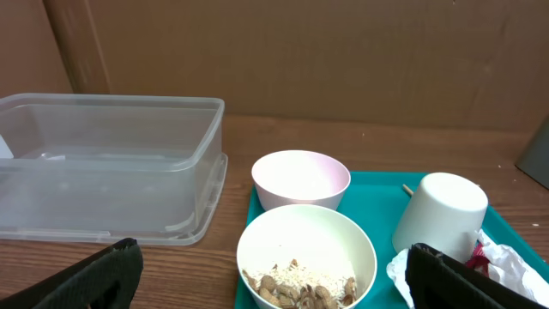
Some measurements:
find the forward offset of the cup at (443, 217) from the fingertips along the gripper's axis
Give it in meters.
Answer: 0.133 meters
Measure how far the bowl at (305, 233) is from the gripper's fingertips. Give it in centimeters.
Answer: 20.3 centimeters
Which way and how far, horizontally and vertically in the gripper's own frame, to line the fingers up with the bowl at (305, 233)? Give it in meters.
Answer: right 0.032 meters, then down 0.128 meters
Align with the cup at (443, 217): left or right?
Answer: right
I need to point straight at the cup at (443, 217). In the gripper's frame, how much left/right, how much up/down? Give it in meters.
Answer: right 0.154 meters, then down 0.091 meters
